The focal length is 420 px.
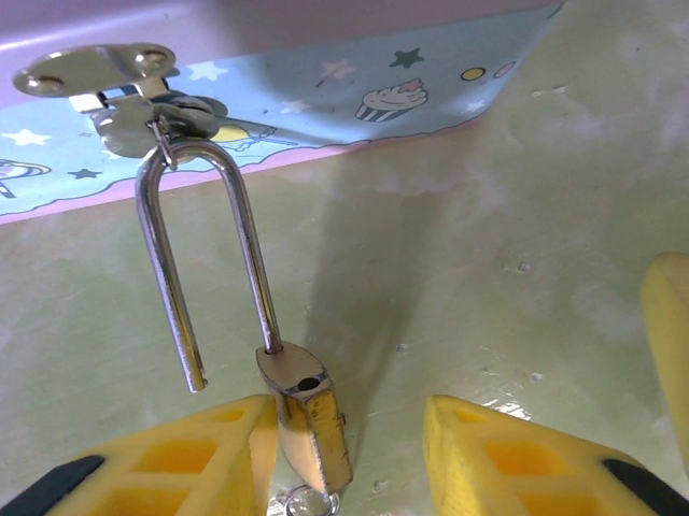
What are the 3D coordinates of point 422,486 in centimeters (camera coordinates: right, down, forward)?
(2.2, 6.4, 11.8)

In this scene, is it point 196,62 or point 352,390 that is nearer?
point 196,62

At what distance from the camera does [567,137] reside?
0.127 m

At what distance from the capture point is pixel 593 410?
0.392ft

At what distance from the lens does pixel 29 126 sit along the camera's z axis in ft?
0.246

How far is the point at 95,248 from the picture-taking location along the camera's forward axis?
125 millimetres

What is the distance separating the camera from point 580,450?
6.7cm

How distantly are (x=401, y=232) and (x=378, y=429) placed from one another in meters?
0.057

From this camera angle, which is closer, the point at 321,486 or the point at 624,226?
the point at 321,486

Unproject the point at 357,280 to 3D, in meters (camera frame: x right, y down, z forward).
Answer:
(0.004, 0.007, 0.124)

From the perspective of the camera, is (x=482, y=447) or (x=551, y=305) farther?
(x=551, y=305)

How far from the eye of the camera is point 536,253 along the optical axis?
124 mm

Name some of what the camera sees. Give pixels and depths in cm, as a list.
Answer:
- padlock (310, 424): 8.8 cm

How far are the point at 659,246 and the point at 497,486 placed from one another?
104 millimetres

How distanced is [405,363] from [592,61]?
109 mm

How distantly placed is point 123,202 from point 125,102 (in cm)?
6.3

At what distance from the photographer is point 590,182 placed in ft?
0.412

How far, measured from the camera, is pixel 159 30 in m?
0.057
